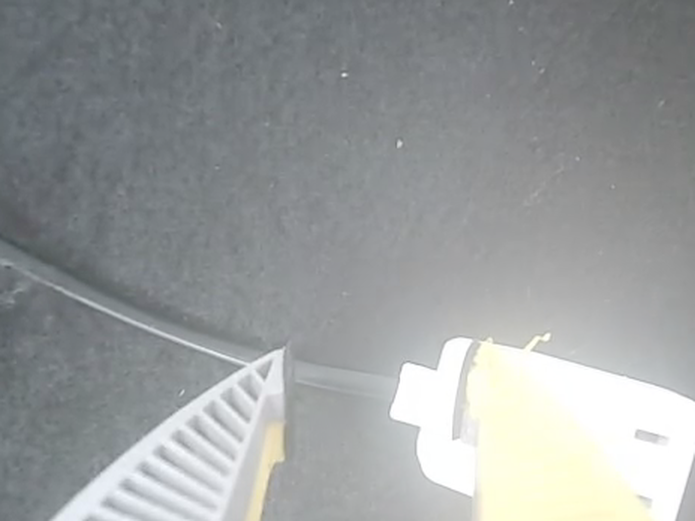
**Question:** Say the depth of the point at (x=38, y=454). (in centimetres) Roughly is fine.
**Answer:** 14

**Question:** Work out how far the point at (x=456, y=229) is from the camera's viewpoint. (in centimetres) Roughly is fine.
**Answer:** 14

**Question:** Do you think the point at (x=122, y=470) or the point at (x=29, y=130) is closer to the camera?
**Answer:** point at (x=122, y=470)

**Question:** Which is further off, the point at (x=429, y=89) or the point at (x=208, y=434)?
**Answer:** point at (x=429, y=89)

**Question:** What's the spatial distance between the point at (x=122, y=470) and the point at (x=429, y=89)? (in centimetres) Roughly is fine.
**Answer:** 9

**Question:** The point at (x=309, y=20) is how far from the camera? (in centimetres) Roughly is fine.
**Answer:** 14

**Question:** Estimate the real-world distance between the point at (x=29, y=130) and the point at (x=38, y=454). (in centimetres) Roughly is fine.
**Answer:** 7

